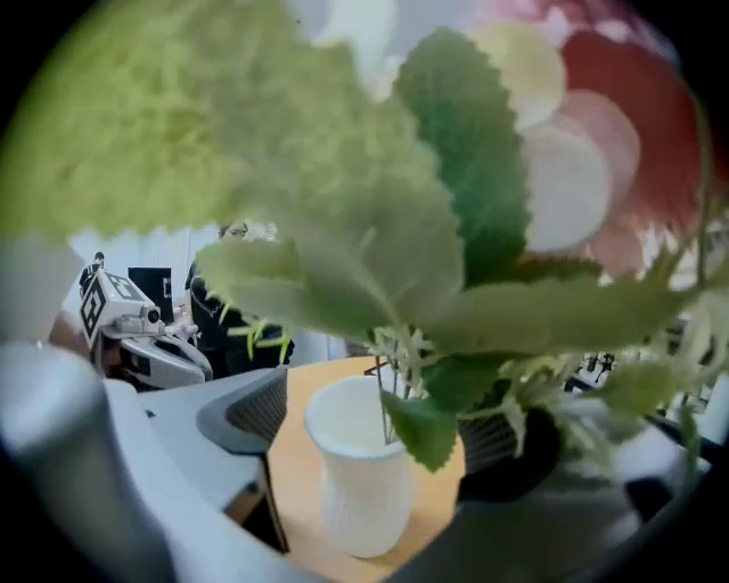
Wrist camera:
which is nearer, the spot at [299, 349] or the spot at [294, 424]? The spot at [294, 424]
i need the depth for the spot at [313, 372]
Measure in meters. Roughly 0.55 m
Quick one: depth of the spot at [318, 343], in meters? Roughly 1.70 m
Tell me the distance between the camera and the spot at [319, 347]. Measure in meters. Roughly 1.70 m
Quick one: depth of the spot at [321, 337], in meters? Roughly 1.71 m
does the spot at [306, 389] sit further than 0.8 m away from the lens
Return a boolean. False
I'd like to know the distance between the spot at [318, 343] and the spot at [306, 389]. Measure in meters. Roughly 1.32 m
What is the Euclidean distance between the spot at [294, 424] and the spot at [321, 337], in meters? Roughly 1.44 m
